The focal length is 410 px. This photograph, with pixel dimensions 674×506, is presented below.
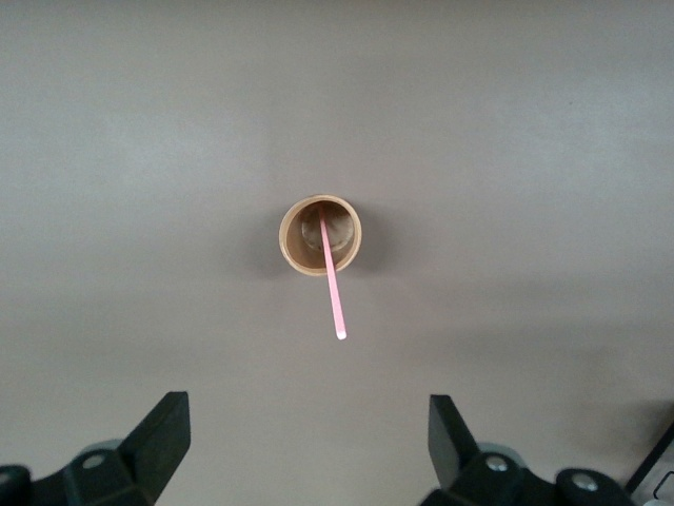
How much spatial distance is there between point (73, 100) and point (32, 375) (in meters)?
0.38

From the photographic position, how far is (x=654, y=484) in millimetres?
561

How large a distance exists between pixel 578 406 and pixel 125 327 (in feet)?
2.06

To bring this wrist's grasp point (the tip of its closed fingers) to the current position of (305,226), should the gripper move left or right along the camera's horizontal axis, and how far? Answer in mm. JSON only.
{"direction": "left", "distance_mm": 31}

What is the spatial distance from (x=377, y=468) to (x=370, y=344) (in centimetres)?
18.6

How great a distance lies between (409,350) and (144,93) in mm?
476

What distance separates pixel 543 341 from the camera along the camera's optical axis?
540 mm

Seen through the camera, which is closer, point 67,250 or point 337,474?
point 67,250

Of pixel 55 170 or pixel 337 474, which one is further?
pixel 337 474

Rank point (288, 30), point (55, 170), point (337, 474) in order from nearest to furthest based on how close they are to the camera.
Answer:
point (288, 30) → point (55, 170) → point (337, 474)

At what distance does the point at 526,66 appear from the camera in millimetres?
491

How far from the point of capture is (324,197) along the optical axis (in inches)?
15.57

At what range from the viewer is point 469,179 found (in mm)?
512

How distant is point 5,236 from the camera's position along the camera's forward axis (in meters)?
0.54

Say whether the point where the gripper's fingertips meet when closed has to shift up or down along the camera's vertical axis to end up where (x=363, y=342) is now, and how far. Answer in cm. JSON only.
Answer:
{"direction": "down", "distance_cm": 5.7}

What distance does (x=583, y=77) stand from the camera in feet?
1.61

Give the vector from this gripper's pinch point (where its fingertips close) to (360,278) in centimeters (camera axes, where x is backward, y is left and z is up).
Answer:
(-37.1, -3.8, 2.8)

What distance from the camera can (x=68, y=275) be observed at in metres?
0.55

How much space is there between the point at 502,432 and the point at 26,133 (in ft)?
2.46

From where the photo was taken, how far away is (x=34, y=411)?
0.58 meters

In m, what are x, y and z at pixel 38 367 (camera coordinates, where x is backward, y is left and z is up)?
(-0.567, 0.423, -0.158)

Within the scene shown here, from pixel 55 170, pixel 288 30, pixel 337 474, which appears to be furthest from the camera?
pixel 337 474

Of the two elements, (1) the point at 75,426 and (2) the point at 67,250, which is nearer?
(2) the point at 67,250

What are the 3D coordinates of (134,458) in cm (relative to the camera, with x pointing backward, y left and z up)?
(-11.2, 5.7, -5.7)

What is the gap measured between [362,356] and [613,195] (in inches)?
15.03

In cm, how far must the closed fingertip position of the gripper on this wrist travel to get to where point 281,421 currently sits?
44.5

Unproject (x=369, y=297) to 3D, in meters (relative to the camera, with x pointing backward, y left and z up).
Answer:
(-0.538, -0.039, -0.057)
